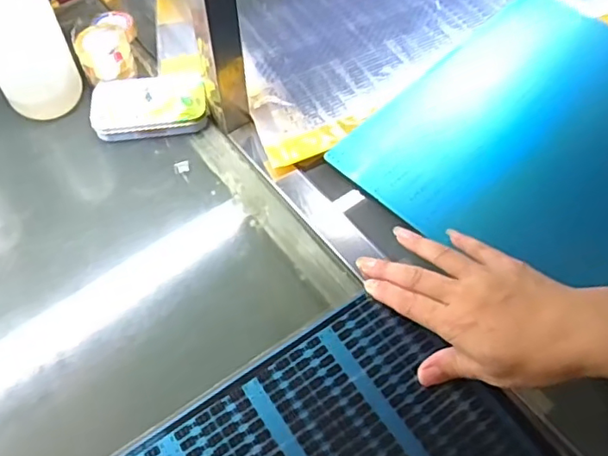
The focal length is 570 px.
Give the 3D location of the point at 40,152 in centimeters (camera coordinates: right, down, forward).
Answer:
(-25.7, -7.4, 54.3)

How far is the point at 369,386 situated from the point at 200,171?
0.244 m

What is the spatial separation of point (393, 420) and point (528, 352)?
107mm

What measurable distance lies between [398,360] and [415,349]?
0.051ft

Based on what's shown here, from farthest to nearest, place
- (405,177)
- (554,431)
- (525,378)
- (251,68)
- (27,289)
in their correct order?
(251,68), (405,177), (27,289), (554,431), (525,378)

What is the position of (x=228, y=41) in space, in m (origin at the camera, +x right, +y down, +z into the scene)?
(-0.063, -0.153, 0.457)

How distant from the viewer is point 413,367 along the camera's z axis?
42.7 centimetres

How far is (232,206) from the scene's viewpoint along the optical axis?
0.509m

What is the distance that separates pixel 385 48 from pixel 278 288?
0.962ft

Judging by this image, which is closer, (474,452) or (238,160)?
(474,452)

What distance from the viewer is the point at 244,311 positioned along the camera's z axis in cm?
45.5

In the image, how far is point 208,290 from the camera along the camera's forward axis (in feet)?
1.520

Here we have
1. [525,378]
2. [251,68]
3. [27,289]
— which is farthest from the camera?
[251,68]

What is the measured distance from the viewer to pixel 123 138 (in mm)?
540

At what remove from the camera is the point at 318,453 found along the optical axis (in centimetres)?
39.6

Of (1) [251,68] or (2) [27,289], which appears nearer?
(2) [27,289]

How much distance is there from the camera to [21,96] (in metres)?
0.528

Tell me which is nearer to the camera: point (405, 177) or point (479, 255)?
point (479, 255)

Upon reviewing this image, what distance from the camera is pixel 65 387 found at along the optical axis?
1.375ft

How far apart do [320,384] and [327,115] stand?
0.844 feet

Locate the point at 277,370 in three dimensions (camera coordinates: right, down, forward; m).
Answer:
(-0.020, 0.104, 0.426)

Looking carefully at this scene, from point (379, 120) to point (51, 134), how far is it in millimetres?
322

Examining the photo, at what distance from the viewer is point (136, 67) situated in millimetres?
591
